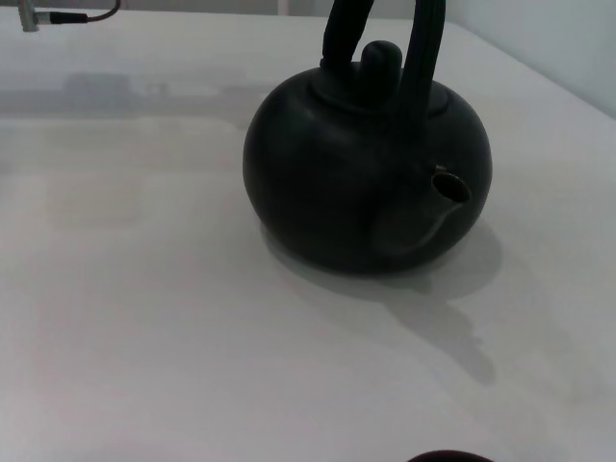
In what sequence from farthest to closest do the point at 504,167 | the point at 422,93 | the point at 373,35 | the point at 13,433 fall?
the point at 373,35 > the point at 504,167 > the point at 422,93 > the point at 13,433

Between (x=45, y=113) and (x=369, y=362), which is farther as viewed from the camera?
(x=45, y=113)

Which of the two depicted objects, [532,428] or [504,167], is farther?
[504,167]

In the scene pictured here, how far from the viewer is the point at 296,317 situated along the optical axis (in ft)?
0.89

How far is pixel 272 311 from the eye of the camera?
0.27m

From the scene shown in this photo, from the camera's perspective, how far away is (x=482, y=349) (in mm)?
265

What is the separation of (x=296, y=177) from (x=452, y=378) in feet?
0.37

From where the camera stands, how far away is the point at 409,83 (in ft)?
0.82

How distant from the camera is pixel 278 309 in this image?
27.5cm

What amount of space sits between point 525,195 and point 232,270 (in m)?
0.21

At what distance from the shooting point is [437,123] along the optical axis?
0.884 feet

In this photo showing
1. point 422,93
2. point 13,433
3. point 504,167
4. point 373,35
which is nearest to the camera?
point 13,433

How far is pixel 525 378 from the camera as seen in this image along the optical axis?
25.3cm

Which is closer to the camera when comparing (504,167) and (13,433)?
(13,433)

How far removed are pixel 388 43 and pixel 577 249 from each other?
0.17m

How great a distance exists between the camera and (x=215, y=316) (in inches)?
10.55

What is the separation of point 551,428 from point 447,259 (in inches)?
4.36

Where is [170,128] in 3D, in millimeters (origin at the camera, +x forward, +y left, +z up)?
(428, 105, 76)

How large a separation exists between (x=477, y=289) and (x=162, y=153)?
225mm

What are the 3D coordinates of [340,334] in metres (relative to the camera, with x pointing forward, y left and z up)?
(0.266, -0.012, -0.046)

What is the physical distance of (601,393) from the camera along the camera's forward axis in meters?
0.25

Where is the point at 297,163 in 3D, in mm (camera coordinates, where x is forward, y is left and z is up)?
(270, 8, 32)

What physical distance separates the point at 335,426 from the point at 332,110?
13.9 centimetres
